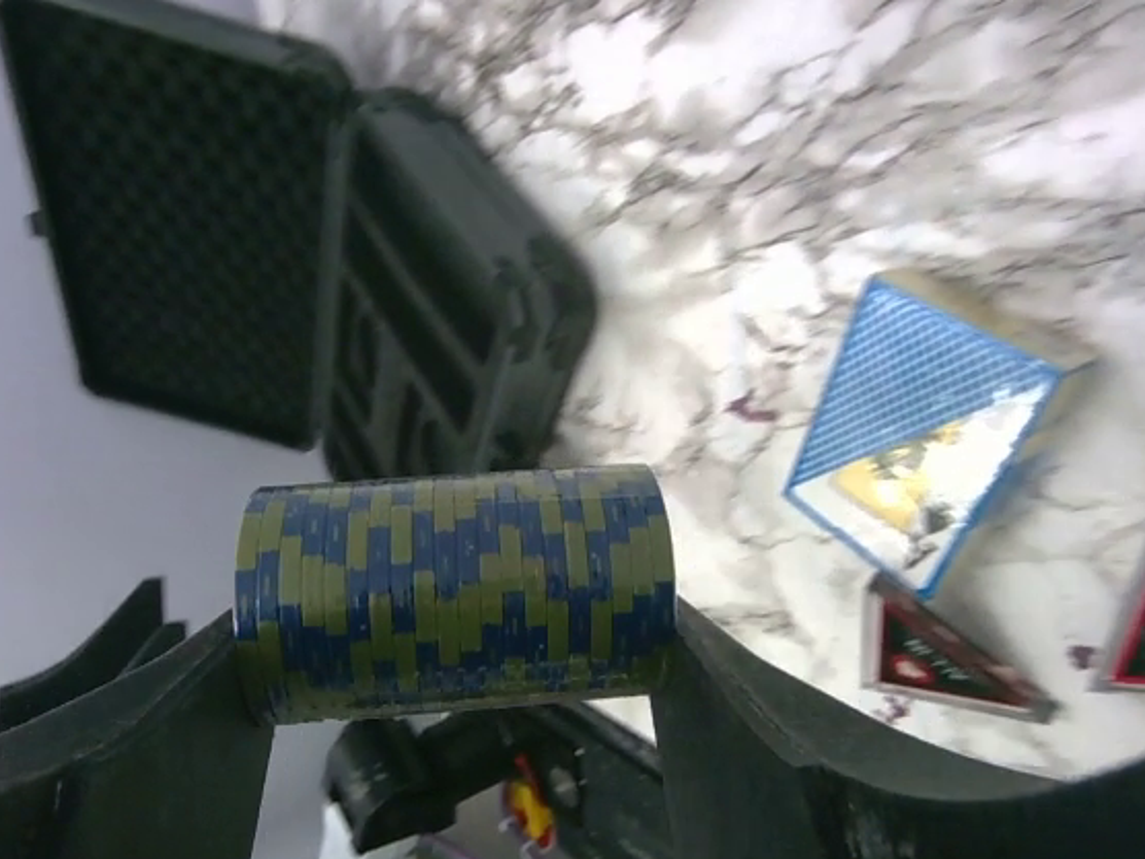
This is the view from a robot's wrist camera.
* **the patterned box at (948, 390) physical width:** 65 mm.
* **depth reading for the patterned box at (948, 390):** 241 mm.
